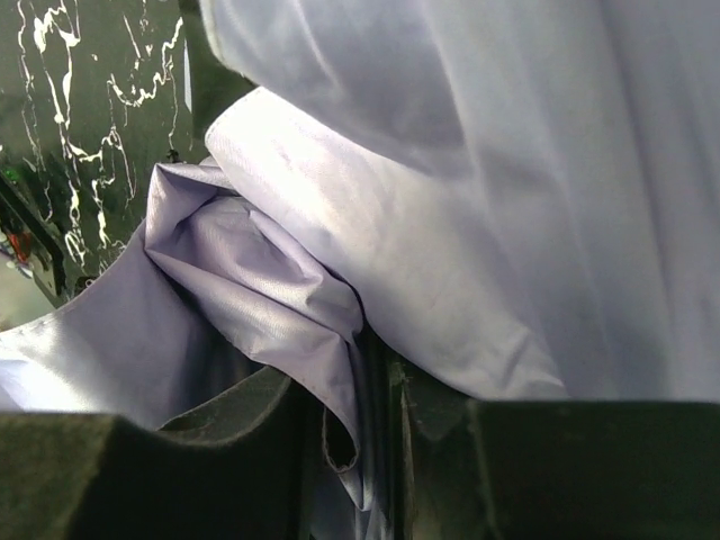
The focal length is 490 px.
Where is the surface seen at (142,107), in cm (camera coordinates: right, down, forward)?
(-10.5, -7.9, 24.0)

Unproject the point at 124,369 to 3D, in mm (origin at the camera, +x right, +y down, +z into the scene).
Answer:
(-60, 26, 127)

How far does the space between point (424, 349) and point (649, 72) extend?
0.238 ft

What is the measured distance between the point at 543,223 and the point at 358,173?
0.144 feet

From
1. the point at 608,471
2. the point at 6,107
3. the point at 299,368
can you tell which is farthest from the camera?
the point at 6,107

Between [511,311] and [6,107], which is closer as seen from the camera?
[511,311]

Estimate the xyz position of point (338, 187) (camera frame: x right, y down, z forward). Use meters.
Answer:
(-0.005, -0.020, 0.118)

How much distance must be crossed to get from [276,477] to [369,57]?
85 millimetres

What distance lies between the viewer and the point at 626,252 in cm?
9.9

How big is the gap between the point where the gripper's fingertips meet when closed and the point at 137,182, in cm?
18.9

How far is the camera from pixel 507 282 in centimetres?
10.7

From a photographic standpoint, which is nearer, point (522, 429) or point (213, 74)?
point (522, 429)

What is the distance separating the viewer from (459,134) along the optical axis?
0.341 feet

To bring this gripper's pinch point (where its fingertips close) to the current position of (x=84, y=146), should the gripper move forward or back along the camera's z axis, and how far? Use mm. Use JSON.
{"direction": "forward", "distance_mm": 150}

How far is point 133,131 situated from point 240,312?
175mm

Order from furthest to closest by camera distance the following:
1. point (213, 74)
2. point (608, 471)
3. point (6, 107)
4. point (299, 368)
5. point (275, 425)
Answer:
point (6, 107) > point (213, 74) > point (299, 368) > point (275, 425) > point (608, 471)

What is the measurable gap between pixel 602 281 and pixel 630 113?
3.4cm

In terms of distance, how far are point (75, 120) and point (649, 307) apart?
0.313 meters

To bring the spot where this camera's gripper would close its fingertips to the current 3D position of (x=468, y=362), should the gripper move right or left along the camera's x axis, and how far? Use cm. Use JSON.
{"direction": "right", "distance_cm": 2.6}

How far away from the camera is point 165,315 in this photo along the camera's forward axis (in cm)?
13.7

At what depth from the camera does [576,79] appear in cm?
9.0

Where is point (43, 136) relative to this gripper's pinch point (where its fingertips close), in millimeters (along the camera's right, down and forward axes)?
(-211, -109, 185)

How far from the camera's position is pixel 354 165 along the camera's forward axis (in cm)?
11.7

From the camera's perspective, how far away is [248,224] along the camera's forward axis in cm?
13.8

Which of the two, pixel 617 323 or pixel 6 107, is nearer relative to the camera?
pixel 617 323

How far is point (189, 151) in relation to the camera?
23.0 centimetres

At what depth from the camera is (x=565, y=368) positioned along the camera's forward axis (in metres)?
0.110
